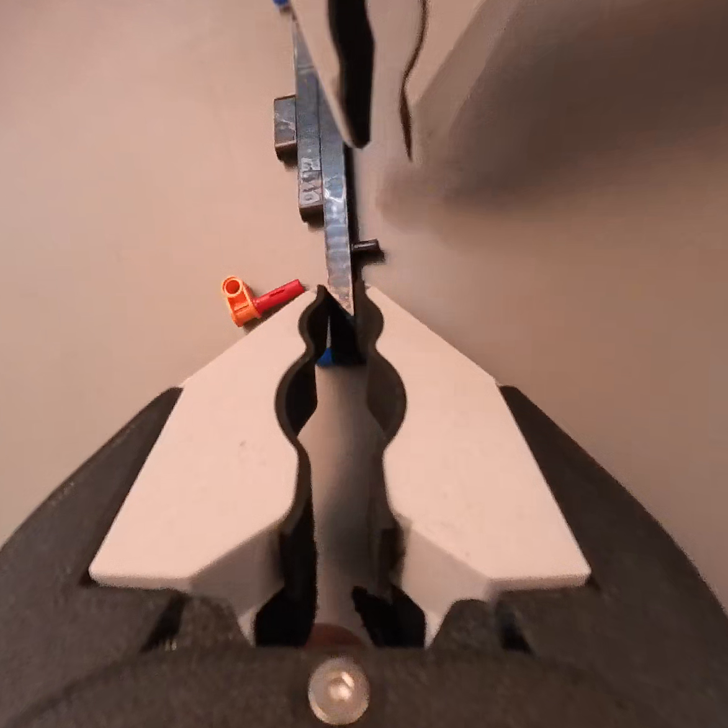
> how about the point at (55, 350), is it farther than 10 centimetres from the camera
yes
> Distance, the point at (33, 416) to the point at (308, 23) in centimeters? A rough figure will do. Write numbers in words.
fifteen centimetres
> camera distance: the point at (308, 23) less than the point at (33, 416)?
yes
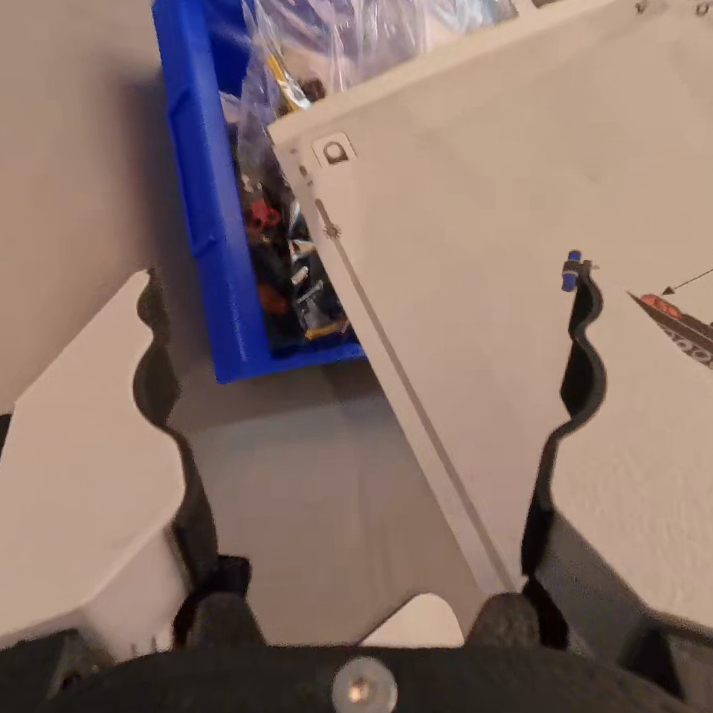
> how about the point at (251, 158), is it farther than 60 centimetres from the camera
no
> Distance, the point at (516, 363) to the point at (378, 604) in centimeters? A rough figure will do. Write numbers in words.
twenty-one centimetres
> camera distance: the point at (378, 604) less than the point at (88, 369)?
no
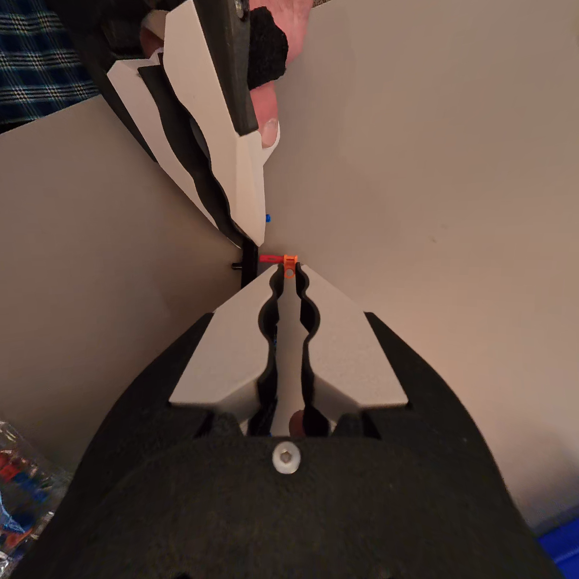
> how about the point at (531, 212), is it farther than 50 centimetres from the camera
no
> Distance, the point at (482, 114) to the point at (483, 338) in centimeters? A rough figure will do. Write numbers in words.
seventeen centimetres
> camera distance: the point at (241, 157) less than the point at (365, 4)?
yes
